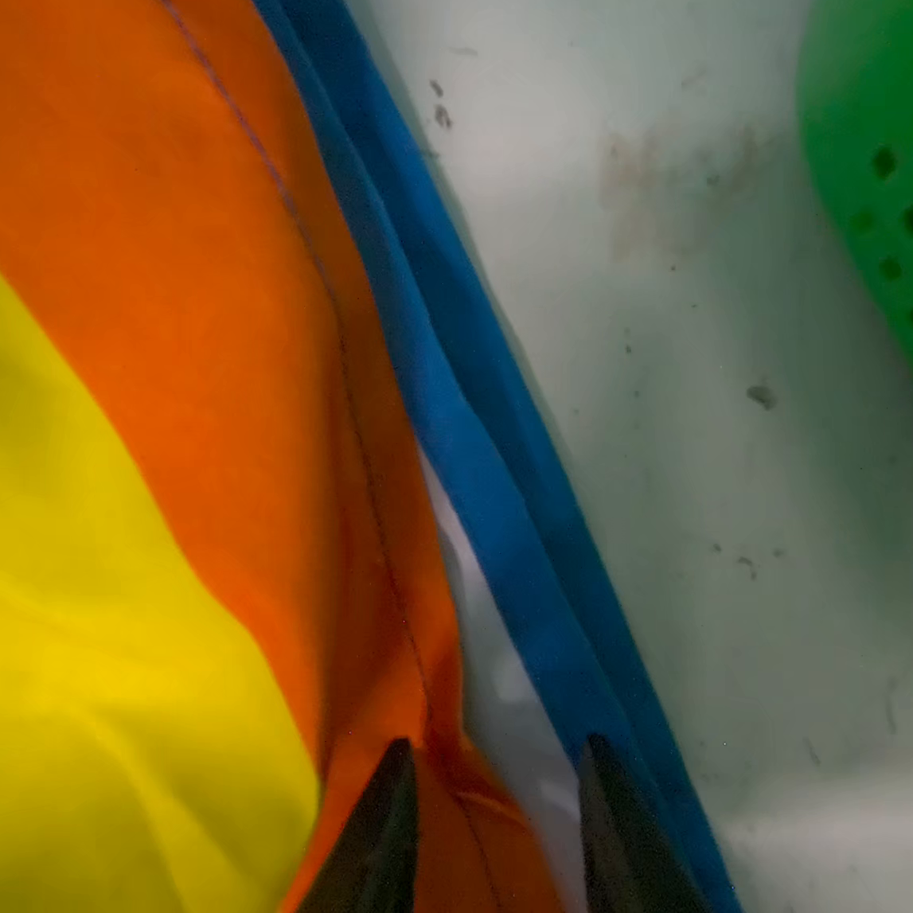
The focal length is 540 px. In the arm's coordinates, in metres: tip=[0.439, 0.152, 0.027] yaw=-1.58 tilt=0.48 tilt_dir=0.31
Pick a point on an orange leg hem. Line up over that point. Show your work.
Orange leg hem: at (442, 785)
Spot straight below the gripper: (491, 728)
Gap right in the image ≈ -0.008 m
Gap up in the image ≈ -0.007 m
Image right, in the arm's axes = (cos(yaw), sin(yaw)) = (cos(-1.58), sin(-1.58)) = (-0.009, -1.000)
Image up, in the arm's axes = (-sin(yaw), cos(yaw)) = (1.000, -0.009)
Move = gap right · image right + gap up · image up = -0.008 · (-0.009, -1.000) + (-0.007) · (1.000, -0.009) = (-0.007, 0.008) m
New position = tip + move = (0.439, 0.152) + (-0.007, 0.008) = (0.432, 0.160) m
Distance to move = √((-0.007)² + 0.008²) = 0.011 m
Lined up before moving (within 0.02 m)? 0.011 < 0.02, so yes
